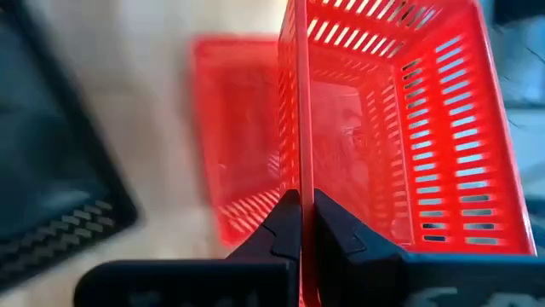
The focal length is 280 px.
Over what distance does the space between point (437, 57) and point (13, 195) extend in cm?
30.8

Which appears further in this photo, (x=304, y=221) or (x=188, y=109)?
(x=188, y=109)

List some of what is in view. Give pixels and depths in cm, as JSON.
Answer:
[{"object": "held red basket", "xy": [400, 128], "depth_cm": 21.9}]

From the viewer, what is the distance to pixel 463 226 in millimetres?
174

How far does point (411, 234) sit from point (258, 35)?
216 millimetres

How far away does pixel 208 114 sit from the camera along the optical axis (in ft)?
0.807

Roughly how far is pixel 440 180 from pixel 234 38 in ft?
0.670

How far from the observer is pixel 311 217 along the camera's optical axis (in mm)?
89

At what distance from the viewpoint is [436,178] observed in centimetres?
19.3

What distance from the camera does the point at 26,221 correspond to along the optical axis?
187 mm

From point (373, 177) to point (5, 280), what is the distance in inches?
10.47

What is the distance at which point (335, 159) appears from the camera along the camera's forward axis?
20.5 centimetres

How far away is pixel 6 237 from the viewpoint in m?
0.182

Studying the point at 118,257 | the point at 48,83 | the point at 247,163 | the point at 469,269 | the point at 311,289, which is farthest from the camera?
the point at 247,163

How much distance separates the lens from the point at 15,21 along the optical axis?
0.172m

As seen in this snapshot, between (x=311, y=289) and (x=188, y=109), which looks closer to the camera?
(x=311, y=289)

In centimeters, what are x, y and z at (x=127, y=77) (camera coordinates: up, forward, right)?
(5.9, 21.0, -11.4)

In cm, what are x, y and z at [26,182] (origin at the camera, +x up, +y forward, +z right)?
(-1.9, 18.4, -16.8)
